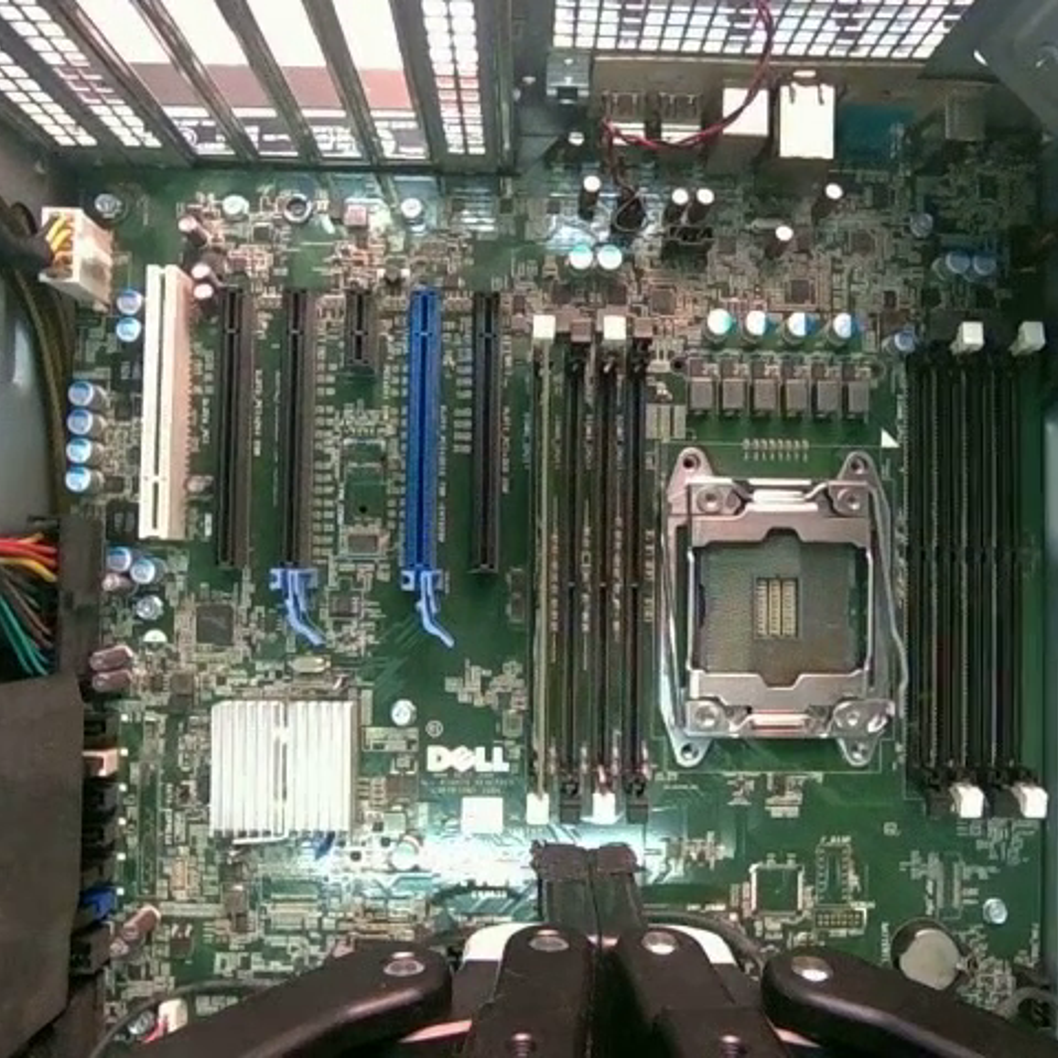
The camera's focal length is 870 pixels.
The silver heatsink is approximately 44 millimeters in width.
